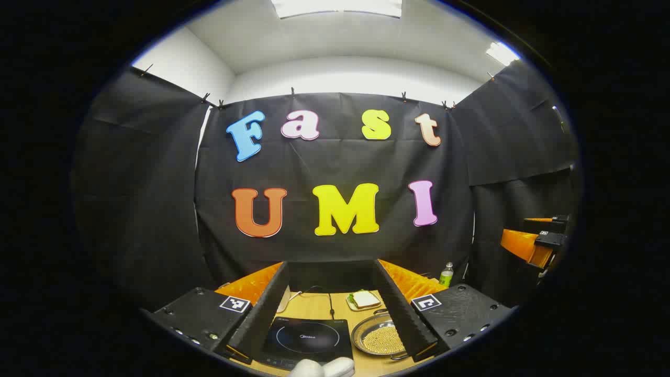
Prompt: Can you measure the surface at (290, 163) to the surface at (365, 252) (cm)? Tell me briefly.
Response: Just about 71.4 cm.

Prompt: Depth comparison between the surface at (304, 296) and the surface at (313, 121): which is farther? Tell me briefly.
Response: the surface at (313, 121)

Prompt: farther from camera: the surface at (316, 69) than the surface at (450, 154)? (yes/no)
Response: Yes

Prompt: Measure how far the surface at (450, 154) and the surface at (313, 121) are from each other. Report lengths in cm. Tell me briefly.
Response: 97.0 cm or so.

